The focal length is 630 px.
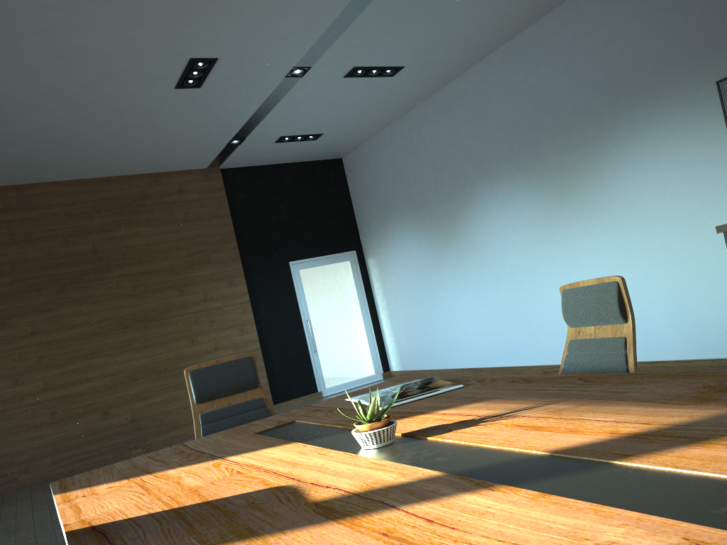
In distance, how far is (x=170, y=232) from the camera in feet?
28.9

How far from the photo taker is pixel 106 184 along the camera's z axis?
8.49 metres

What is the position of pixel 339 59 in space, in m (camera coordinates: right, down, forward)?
(-0.25, -2.44, 6.34)

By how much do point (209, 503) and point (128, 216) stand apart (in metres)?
7.61

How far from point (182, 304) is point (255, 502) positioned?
24.7 feet

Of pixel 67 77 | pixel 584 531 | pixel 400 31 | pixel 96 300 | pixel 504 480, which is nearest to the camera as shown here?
pixel 584 531

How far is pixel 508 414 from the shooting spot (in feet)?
6.48

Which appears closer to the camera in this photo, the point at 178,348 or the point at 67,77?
the point at 67,77

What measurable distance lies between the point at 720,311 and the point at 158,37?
5239mm

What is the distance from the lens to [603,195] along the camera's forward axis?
6.21 metres

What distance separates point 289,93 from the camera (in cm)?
695

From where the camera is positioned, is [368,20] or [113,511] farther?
[368,20]

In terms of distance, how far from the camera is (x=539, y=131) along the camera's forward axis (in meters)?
6.75

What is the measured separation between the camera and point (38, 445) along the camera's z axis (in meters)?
7.75

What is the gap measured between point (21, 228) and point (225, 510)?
7616 mm

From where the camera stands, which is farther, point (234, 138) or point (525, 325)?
point (234, 138)

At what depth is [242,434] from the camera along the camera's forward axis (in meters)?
2.76

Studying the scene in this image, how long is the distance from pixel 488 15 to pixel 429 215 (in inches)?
121

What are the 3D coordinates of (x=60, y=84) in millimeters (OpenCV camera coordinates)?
(-2654, -1901, 5512)

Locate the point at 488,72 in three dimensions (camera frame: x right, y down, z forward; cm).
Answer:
(143, -264, 723)

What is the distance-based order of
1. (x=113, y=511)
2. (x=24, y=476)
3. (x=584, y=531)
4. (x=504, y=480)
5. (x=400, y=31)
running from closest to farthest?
(x=584, y=531), (x=504, y=480), (x=113, y=511), (x=400, y=31), (x=24, y=476)

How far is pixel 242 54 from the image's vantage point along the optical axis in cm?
573

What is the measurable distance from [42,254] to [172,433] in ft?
9.41
